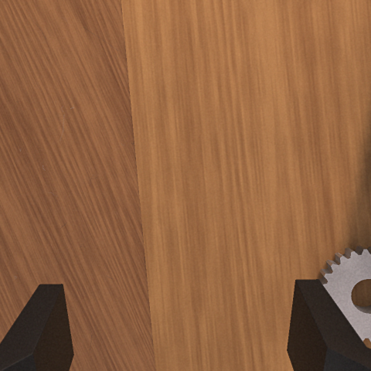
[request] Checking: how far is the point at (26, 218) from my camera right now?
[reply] Depth: 0.197 meters.
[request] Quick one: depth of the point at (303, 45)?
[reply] It's roughly 0.177 meters from the lens.
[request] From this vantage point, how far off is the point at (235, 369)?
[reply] The point at (235, 369) sits about 0.184 meters away.
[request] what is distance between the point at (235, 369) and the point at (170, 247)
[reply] About 0.065 meters, straight-line.
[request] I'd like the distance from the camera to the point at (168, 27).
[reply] Estimated at 0.185 meters.
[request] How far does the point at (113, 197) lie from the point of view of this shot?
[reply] Roughly 0.190 meters from the viewpoint.
